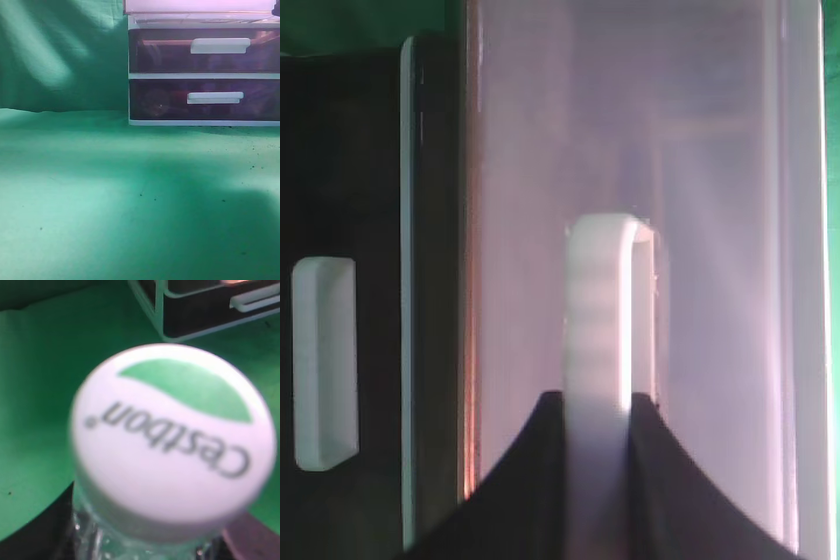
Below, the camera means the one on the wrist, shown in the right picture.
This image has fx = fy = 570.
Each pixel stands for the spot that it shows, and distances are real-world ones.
The Euclidean distance from the point at column 416, row 430 to the point at column 296, row 179 measures 14 centimeters.
Measured from the camera, the closer of the point at column 488, row 511 and the point at column 440, row 201 is the point at column 488, row 511.
The depth at the point at column 416, row 430 is 28 centimeters.
Going straight from the point at column 440, row 201 to the point at column 461, row 256 covers 3 centimeters.
The distance separating the point at column 488, row 511 and the point at column 426, row 169 is roughly 23 centimeters.
Seen from the camera, the point at column 461, row 256 lies at a depth of 28 centimeters.
From where the picture was taken, the point at column 291, row 422 is about 31 centimeters away.
